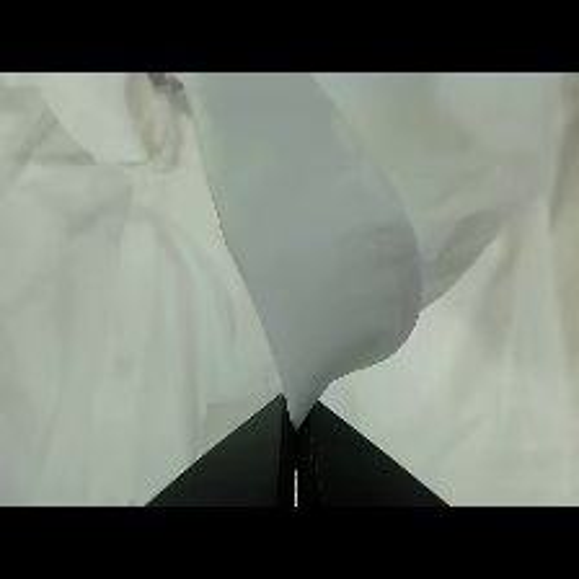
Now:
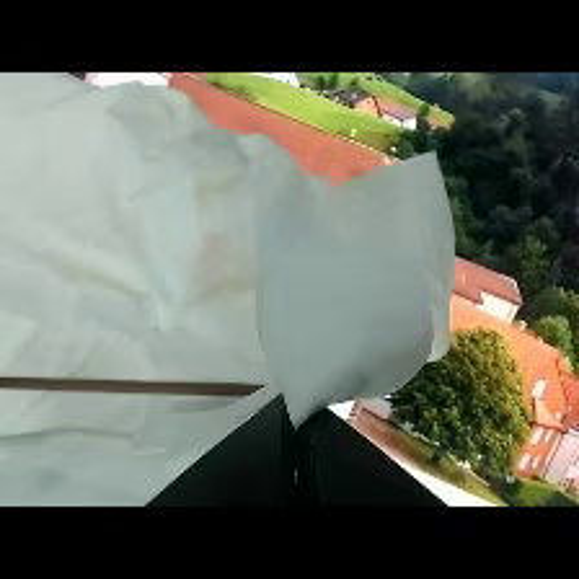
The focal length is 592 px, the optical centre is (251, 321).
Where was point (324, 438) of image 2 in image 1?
on the gripper
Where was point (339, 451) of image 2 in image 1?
on the gripper
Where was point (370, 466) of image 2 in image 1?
on the gripper
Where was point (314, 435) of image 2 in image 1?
on the gripper
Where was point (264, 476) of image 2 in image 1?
on the gripper
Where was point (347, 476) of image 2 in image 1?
on the gripper
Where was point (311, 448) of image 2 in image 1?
on the gripper
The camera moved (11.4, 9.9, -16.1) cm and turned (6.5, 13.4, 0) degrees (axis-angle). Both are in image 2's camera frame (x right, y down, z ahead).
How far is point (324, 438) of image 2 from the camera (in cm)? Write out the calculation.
Same point in image 1: it moves with the camera, so can't triangulate
Depth by eye ≈ 13.2 cm
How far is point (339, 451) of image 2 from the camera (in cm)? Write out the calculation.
Same point in image 1: it moves with the camera, so can't triangulate
Depth by eye ≈ 12.4 cm
